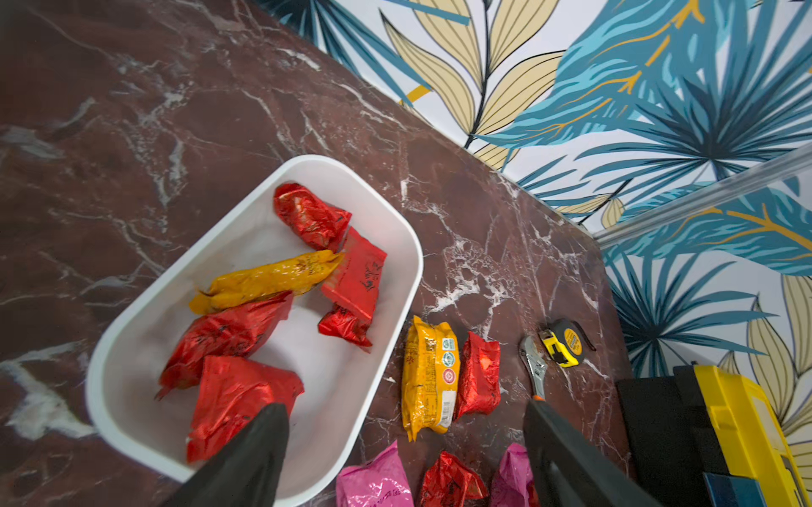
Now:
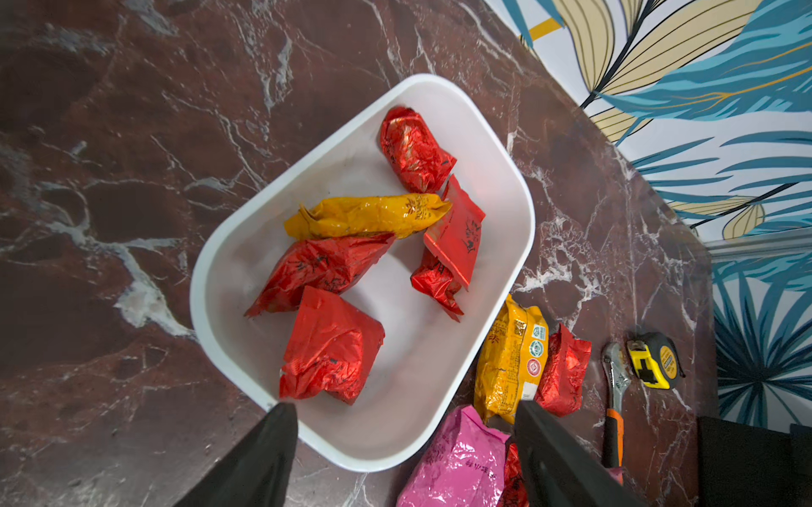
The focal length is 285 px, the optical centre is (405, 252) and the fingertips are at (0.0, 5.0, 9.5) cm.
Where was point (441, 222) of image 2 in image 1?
[338, 270]
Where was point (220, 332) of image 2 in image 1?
[125, 421]
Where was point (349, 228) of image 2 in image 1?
[245, 296]
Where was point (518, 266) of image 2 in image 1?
[411, 294]
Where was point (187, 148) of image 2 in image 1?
[80, 255]
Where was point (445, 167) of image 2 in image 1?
[341, 222]
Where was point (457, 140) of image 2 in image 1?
[349, 198]
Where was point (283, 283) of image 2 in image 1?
[185, 359]
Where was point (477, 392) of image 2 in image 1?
[404, 412]
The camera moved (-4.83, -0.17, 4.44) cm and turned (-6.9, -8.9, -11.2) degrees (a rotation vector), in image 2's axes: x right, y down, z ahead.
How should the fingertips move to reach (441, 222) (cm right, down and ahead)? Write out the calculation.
Match in image 1: (338, 270)
Lens distortion: small
Corrected for the turn = (338, 270) rotated by (6.9, 8.9, 11.2) degrees = (384, 227)
Disparity in x = 384 - 441 = -57 px
Pixels from centre = 384 - 405 = -21 px
Depth = (focal length · move right - pixels from centre · move ahead) / disparity = (285 · (-4.83) - (-21) · 4.44) / (-57) = (-1376.55 - (-93.24)) / (-57) = -1283.31 / (-57) = 22.5 cm
Right of the camera = (x - centre x) · depth / focal length = (441 - 405) · 22.5 / 285 = 2.8 cm
Down from the camera = (y - centre y) · depth / focal length = (222 - 252) · 22.5 / 285 = -2.4 cm
From the fingertips = (right, down, depth) - fingertips = (2.8, -2.4, 22.5) - (0.0, 5.0, 9.5) = (2.8, -7.4, 13.0) cm
Between the fingers? no
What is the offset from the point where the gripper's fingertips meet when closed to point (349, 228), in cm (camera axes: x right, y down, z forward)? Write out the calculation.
Match in image 1: (245, 296)
Lens distortion: small
Corrected for the turn = (245, 296) rotated by (6.9, 8.9, 11.2) degrees = (298, 234)
Disparity in x = 298 - 349 = -51 px
Pixels from centre = 298 - 405 = -107 px
Depth = (focal length · move right - pixels from centre · move ahead) / disparity = (285 · (-4.83) - (-107) · 4.44) / (-51) = (-1376.55 - (-475.08)) / (-51) = -901.47 / (-51) = 17.7 cm
Right of the camera = (x - centre x) · depth / focal length = (349 - 405) · 17.7 / 285 = -3.5 cm
Down from the camera = (y - centre y) · depth / focal length = (228 - 252) · 17.7 / 285 = -1.5 cm
From the fingertips = (right, down, depth) - fingertips = (-3.5, -1.5, 17.7) - (0.0, 5.0, 9.5) = (-3.5, -6.5, 8.2) cm
Between the fingers? no
